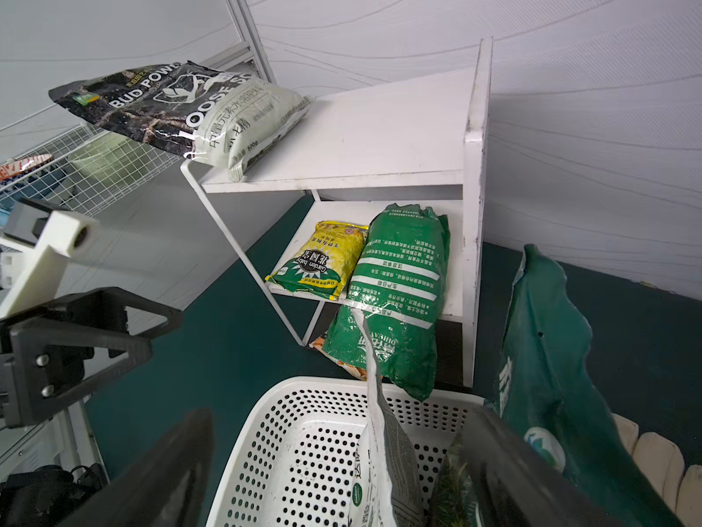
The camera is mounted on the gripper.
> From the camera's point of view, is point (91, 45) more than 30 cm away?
yes
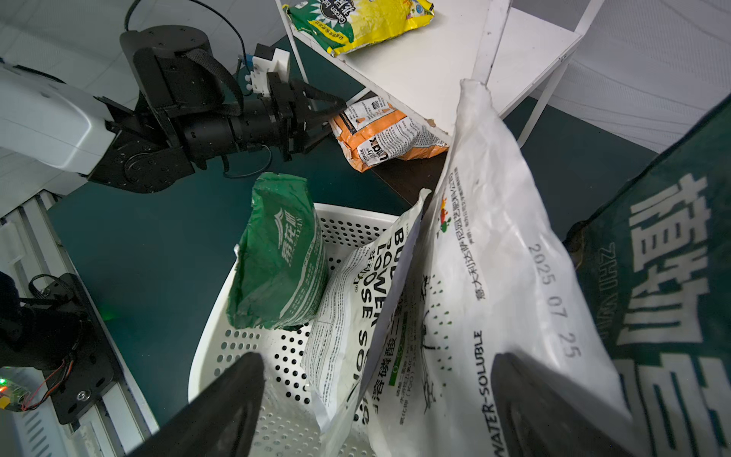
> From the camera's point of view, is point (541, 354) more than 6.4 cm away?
yes
